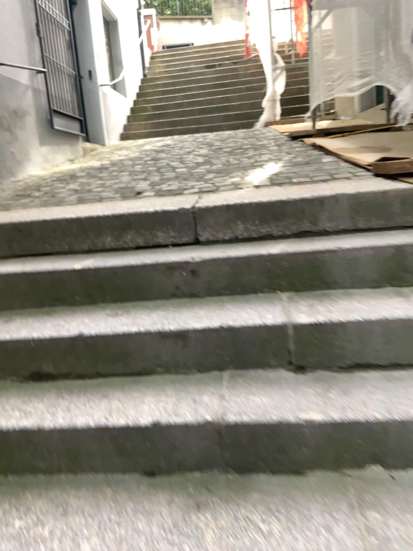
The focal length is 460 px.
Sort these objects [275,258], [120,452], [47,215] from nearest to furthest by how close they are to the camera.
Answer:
[120,452]
[275,258]
[47,215]

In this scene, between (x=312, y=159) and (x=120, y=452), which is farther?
(x=312, y=159)

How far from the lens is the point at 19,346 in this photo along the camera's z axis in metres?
1.59

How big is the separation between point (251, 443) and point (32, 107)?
3.84m

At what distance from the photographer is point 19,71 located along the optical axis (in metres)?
3.87

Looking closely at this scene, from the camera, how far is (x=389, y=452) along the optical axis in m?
1.21

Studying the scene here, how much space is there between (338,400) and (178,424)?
459 mm

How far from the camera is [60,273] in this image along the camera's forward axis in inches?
72.8

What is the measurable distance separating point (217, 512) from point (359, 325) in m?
0.71

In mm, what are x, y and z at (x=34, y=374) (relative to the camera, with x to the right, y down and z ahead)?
(-607, 373, 1642)

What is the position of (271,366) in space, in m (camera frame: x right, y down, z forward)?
(0.21, 0.31, 1.51)

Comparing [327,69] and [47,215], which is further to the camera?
[327,69]

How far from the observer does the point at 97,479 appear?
135 centimetres

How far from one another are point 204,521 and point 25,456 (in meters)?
0.57

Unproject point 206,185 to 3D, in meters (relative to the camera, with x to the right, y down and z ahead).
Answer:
(0.01, -0.48, 2.64)

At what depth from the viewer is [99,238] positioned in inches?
80.7

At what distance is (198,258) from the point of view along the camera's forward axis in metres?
1.78

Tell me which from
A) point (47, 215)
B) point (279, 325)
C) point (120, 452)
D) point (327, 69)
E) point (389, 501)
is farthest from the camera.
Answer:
point (327, 69)

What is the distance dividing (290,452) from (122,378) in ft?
2.07

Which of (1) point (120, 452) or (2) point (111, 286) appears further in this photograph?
(2) point (111, 286)

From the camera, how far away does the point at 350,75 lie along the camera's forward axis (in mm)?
2947

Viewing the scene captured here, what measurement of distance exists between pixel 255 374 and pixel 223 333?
0.55 ft

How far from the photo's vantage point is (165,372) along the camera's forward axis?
1.58 metres
